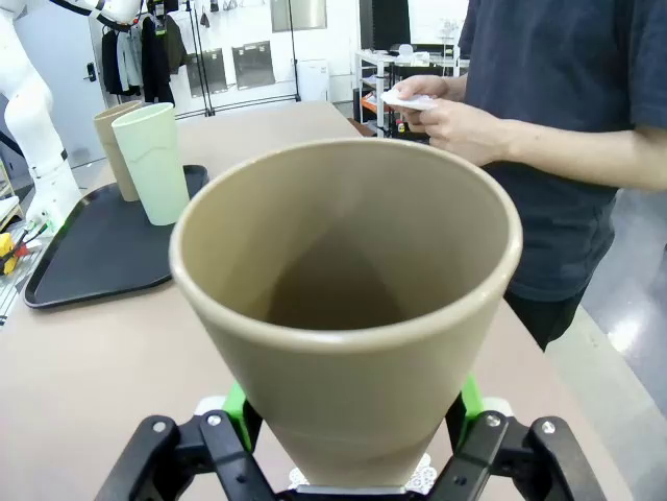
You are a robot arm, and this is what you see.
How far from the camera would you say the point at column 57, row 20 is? 250.8 cm
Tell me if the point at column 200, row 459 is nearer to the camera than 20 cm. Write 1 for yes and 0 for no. 1
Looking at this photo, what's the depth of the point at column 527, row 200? 46.1 cm
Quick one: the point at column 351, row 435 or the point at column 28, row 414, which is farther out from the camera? the point at column 28, row 414
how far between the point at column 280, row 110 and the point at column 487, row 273 95.4 cm
